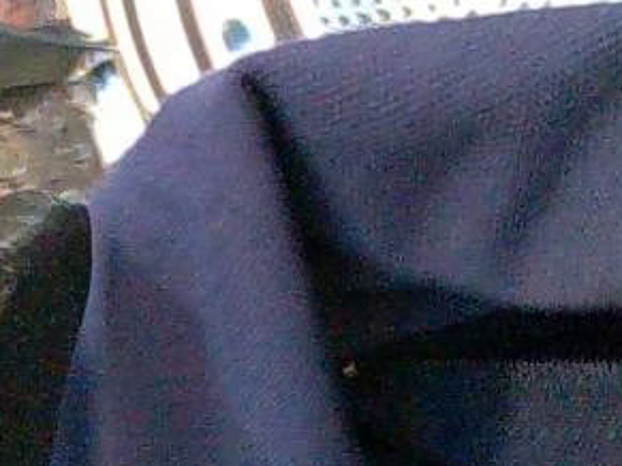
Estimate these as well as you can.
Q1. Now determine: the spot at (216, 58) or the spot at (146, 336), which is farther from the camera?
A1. the spot at (216, 58)

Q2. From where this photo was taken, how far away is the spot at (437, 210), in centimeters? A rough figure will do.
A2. 9 cm

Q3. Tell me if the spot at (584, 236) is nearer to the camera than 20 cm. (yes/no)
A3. yes

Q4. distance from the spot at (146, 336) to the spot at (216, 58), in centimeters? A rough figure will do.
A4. 48 cm

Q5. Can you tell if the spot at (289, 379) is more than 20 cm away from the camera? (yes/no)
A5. no

